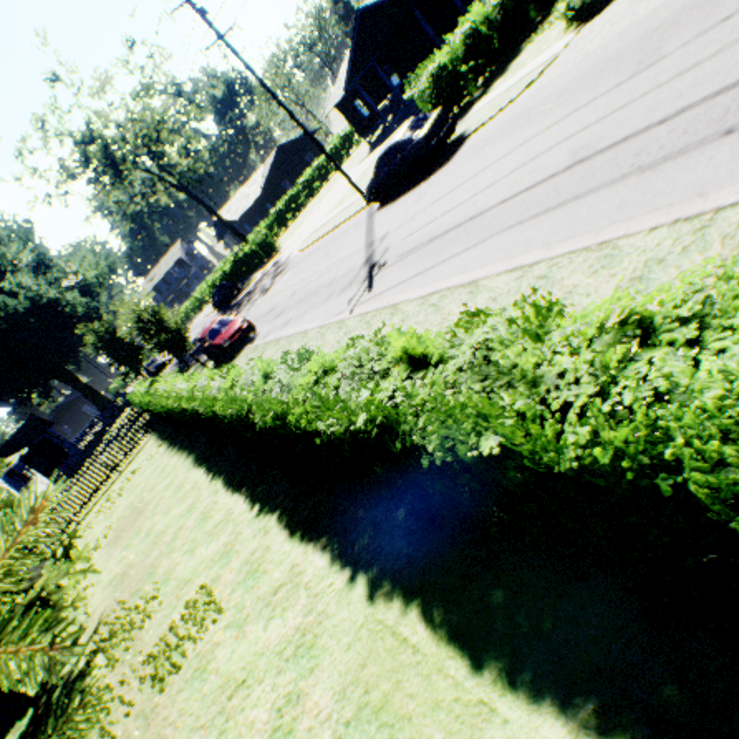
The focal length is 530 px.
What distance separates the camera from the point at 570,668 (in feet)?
11.8

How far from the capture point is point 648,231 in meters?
6.59

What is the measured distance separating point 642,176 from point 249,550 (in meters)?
8.30

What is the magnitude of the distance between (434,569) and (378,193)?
64.0 feet

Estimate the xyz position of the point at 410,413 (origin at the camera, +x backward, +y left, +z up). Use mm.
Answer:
(-4176, -311, -356)

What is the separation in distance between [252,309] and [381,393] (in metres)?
28.4

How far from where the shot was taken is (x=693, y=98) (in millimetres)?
8454

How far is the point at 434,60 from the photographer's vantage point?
23.0 meters

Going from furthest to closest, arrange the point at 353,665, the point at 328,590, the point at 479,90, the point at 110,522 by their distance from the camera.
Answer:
the point at 479,90 → the point at 110,522 → the point at 328,590 → the point at 353,665

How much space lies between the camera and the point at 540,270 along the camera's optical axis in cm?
789

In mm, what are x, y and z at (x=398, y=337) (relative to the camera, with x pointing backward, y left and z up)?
(-4866, -253, 279)

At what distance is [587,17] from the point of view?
58.8ft

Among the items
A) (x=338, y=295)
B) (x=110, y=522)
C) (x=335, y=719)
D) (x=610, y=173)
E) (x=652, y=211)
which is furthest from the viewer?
(x=110, y=522)

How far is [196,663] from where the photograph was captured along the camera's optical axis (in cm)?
733

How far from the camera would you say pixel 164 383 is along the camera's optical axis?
2006 cm

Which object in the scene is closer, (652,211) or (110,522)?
(652,211)

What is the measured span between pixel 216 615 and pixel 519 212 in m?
8.95

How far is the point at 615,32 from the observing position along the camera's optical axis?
14258 mm

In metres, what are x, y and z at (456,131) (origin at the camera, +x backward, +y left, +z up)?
(-21.04, -3.25, 8.95)

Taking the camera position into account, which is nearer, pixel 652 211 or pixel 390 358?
pixel 390 358

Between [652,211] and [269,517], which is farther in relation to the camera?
[269,517]

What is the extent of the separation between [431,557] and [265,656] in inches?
103

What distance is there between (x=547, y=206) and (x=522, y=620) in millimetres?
7611
